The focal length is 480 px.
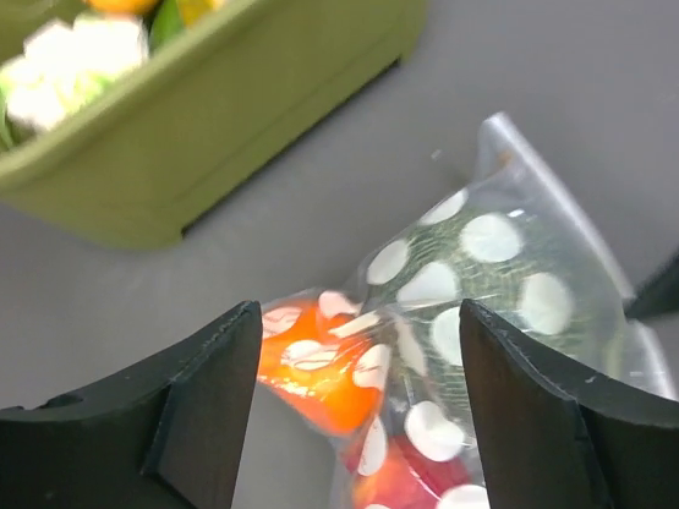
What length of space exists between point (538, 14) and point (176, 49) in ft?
1.060

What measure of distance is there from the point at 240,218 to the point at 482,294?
22.9 cm

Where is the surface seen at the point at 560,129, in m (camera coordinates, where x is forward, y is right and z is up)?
(0.365, 0.173, 0.098)

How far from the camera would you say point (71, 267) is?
15.72 inches

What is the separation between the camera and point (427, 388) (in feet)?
0.710

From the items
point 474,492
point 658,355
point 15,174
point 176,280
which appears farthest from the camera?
point 176,280

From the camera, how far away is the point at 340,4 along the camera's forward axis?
0.290m

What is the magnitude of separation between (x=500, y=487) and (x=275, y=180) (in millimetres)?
325

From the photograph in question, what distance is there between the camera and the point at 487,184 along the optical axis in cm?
26.5

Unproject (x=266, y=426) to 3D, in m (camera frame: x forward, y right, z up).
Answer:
(0.331, -0.050, -0.118)

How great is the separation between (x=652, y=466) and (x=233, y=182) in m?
0.348

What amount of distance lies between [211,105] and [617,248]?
288mm

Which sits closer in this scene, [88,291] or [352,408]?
[352,408]

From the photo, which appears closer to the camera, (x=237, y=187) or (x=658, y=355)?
(x=658, y=355)

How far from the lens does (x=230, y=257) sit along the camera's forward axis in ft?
1.239

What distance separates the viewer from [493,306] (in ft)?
0.706

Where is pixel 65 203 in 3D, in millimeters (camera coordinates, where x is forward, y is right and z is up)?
(280, -159, 29)

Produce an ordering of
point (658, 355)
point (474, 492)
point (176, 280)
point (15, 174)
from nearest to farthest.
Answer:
point (474, 492) → point (15, 174) → point (658, 355) → point (176, 280)

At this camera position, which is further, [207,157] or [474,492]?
[207,157]

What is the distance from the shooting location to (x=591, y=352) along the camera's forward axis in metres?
0.228

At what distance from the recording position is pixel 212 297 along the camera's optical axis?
369 millimetres

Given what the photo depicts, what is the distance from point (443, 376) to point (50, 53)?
0.343m

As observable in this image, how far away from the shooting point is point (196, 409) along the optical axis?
0.092 metres
